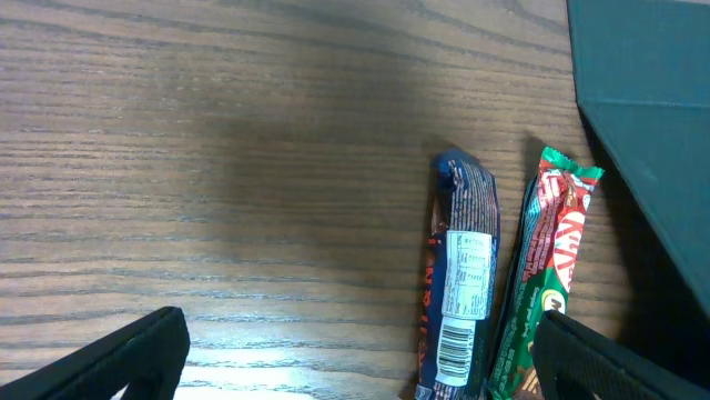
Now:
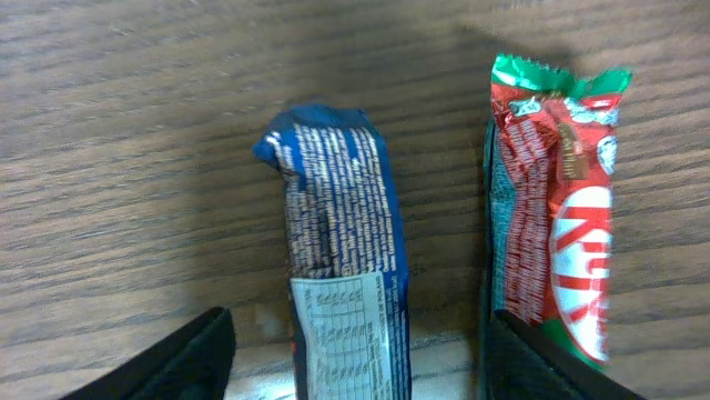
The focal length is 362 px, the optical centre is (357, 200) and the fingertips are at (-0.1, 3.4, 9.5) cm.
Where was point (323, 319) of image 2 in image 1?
[466, 250]
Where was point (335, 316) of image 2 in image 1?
[472, 249]
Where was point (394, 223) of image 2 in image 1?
[498, 215]
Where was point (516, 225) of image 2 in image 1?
[538, 226]
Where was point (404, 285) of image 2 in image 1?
[497, 244]
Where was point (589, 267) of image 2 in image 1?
[570, 246]
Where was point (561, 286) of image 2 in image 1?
[556, 253]
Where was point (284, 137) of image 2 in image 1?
[457, 163]
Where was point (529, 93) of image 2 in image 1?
[556, 167]
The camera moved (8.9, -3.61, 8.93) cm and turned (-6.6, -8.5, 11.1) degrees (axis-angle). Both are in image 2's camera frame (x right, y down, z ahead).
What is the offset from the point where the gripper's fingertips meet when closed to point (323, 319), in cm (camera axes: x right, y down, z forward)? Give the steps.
Match in image 1: (466, 250)
Lens distortion: small
With the camera's turn undone = (466, 250) rotated by (6.6, 8.5, -11.1) degrees = (531, 181)
Shift in x = 531 - 323 = 208 px
Pixels from centre = 531 - 357 = 174 px
Depth = (focal length * move right - pixels from centre * move ahead) / shift = (362 * 8.9 - 174 * 8.93) / 208 = (3221.8 - 1553.82) / 208 = 1667.98 / 208 = 8.0 cm
Right of the camera = (x - centre x) * depth / focal length = (323 - 357) * 8.0 / 362 = -0.8 cm
Down from the camera = (y - centre y) * depth / focal length = (319 - 200) * 8.0 / 362 = 2.6 cm
Offset = (right, down, depth) - fingertips = (-0.8, 2.6, 8.0) - (-0.1, 3.4, 9.5) = (-0.7, -0.8, -1.5) cm
Between the fingers? maybe
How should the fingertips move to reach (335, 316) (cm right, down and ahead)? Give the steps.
Match in image 1: (472, 249)
Lens distortion: small
With the camera's turn undone = (472, 249) rotated by (6.6, 8.5, -11.1) degrees = (537, 179)
Shift in x = 537 - 335 = 202 px
Pixels from centre = 537 - 357 = 180 px
Depth = (focal length * move right - pixels from centre * move ahead) / shift = (362 * 8.9 - 180 * 8.93) / 202 = (3221.8 - 1607.4) / 202 = 1614.4 / 202 = 8.0 cm
Right of the camera = (x - centre x) * depth / focal length = (335 - 357) * 8.0 / 362 = -0.5 cm
Down from the camera = (y - centre y) * depth / focal length = (316 - 200) * 8.0 / 362 = 2.6 cm
Offset = (right, down, depth) - fingertips = (-0.5, 2.6, 8.0) - (-0.1, 3.4, 9.5) = (-0.4, -0.8, -1.5) cm
Between the fingers? maybe
